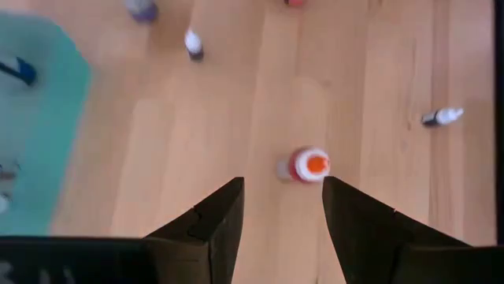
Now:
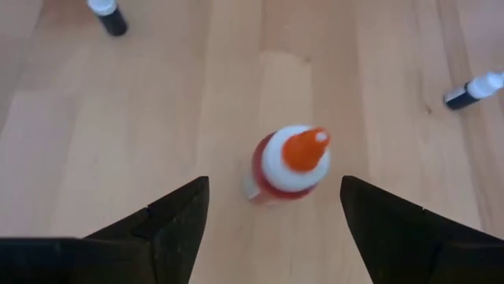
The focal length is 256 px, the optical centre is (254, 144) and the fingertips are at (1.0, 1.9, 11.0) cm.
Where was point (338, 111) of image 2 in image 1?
[343, 125]
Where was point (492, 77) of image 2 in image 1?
[451, 112]
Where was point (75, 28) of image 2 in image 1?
[170, 53]
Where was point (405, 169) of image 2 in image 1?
[384, 168]
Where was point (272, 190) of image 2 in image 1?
[298, 177]
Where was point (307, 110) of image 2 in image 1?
[322, 123]
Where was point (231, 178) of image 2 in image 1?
[270, 165]
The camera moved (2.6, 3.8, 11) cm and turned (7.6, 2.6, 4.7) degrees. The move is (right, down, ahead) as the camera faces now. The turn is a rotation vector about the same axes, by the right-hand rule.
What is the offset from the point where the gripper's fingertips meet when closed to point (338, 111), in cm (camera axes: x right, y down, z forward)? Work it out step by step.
In image 1: (343, 125)
Lens distortion: small
With the camera's turn undone = (343, 125) rotated by (-7.6, -2.6, -4.7) degrees = (330, 152)
Shift in y = 152 - 111 = 41 px
Pixels from centre = 152 - 144 = 8 px
Depth = (focal length * move down - pixels from centre * move ahead) / shift = (256 * 3.8 - 8 * 11) / 41 = (972.8 - 88) / 41 = 884.8 / 41 = 21.6 cm
Right of the camera = (x - centre x) * depth / focal length = (338 - 254) * 21.6 / 256 = 7.1 cm
Down from the camera = (y - centre y) * depth / focal length = (111 - 144) * 21.6 / 256 = -2.8 cm
From the fingertips = (right, down, depth) - fingertips = (7.1, -2.8, 21.6) - (1.0, 1.9, 11.0) = (6.1, -4.7, 10.6) cm
Between the fingers? no
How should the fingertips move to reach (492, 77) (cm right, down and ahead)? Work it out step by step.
In image 1: (451, 112)
Lens distortion: small
With the camera's turn undone = (451, 112) rotated by (-7.6, -2.6, -4.7) degrees = (429, 132)
Shift in x = 429 - 492 = -63 px
Pixels from centre = 429 - 254 = 175 px
Depth = (focal length * move right - pixels from centre * move ahead) / shift = (256 * 2.6 - 175 * 11) / (-63) = (665.6 - 1925) / (-63) = -1259.4 / (-63) = 20.0 cm
Right of the camera: about 18.9 cm
Down from the camera: about -5.4 cm
From the fingertips = (right, down, depth) - fingertips = (18.9, -5.4, 20.0) - (1.0, 1.9, 11.0) = (17.9, -7.3, 9.0) cm
Between the fingers? no
